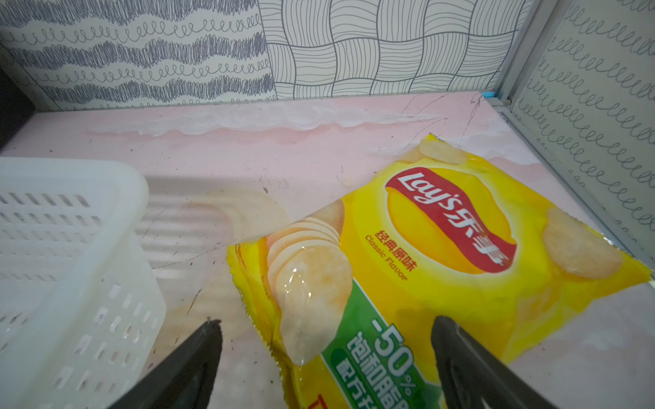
the yellow potato chips bag at (444, 240) lateral displacement (centimetres; use signs: + is right): 6.5
TCP lateral offset to the white basket at (83, 308) (centimetres; positive means right): -8.4
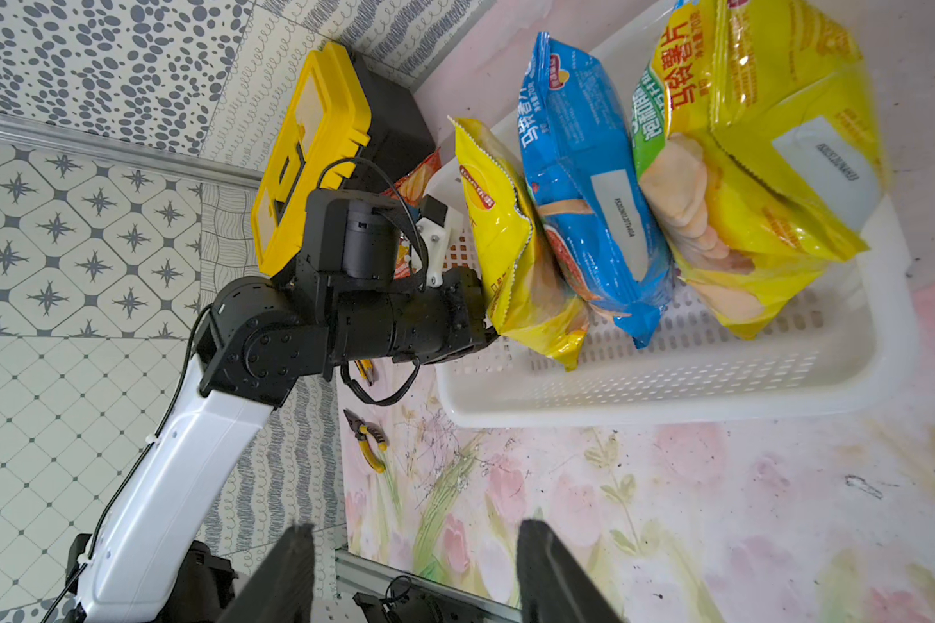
the white basket at (850, 368) lateral displacement (centimetres; use signs: + is right): 22.6
TCP lateral offset to the blue glossy crinkly chip bag at (606, 240) (centimetres; positive means right): 10.3
